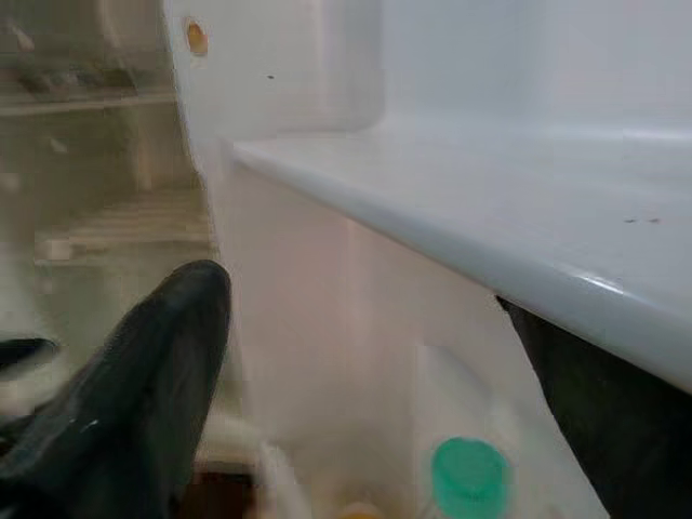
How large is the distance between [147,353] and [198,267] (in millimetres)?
32

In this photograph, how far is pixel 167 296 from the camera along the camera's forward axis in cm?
7.6

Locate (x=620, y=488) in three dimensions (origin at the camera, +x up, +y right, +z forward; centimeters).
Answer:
(-3.6, 4.2, 6.8)

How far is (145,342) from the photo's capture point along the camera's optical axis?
64mm

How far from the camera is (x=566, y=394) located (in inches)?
2.99

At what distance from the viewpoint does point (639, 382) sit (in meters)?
0.06

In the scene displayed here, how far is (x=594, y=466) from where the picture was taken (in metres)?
0.07

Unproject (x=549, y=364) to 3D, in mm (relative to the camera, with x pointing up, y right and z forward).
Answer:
(-20, 36, 78)

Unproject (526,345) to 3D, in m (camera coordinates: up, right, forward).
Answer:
(-0.017, 0.034, 0.082)

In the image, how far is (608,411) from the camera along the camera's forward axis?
2.73 inches

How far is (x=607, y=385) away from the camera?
0.07 metres

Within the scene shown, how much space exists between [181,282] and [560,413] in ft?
0.24

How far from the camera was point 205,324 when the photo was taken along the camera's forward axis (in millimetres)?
80

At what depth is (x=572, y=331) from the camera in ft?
0.23

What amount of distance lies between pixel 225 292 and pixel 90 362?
0.03m
